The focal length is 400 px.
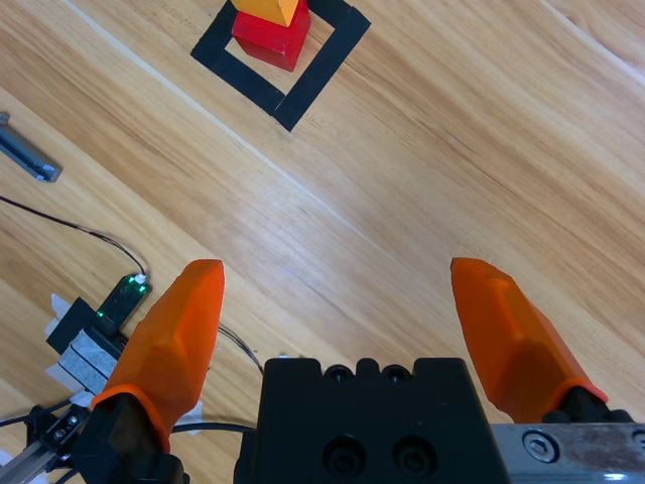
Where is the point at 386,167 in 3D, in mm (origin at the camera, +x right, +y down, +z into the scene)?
(51, -65, 313)

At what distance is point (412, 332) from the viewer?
330 millimetres

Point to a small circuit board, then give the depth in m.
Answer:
[119, 298], 0.333 m

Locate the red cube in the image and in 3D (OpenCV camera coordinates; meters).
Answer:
[271, 36], at (-0.035, -0.145, 0.267)

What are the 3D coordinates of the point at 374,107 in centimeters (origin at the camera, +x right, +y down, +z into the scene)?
(4.1, -11.2, 30.8)

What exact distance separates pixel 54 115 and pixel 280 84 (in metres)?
0.195

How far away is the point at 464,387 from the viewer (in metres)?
0.075

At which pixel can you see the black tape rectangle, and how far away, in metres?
(328,64), 0.307 metres

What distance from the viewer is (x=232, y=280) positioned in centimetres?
33.7

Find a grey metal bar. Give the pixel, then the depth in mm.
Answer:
[27, 153], 322 mm

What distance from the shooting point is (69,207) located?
34.0cm

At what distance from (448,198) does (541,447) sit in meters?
0.258

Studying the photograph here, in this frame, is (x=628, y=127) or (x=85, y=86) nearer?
(x=628, y=127)

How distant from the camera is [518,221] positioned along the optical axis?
1.018 ft

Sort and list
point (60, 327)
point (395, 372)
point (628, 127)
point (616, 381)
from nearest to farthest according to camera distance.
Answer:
point (395, 372) → point (628, 127) → point (616, 381) → point (60, 327)

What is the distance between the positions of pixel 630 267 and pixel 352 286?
22.0cm

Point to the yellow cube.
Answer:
(271,9)

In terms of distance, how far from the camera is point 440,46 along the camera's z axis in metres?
0.298

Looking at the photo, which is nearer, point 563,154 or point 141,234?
point 563,154

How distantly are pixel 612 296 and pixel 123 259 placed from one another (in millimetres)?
407

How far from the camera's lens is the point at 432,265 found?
32.1cm

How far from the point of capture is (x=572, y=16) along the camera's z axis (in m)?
0.287
